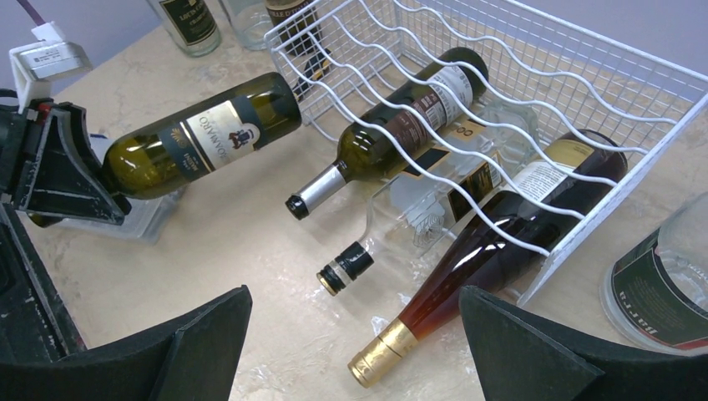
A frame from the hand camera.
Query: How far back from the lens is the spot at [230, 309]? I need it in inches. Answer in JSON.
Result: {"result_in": 4.8}
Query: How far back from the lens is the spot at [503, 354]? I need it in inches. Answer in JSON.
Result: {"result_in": 4.1}
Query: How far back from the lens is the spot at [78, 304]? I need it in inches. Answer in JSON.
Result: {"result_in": 17.6}
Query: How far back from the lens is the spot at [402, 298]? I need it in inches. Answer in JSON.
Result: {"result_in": 15.1}
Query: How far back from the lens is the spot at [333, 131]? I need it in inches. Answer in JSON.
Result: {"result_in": 20.3}
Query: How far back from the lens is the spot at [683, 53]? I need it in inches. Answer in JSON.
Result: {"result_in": 16.6}
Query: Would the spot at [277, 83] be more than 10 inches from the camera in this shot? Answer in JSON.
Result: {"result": true}
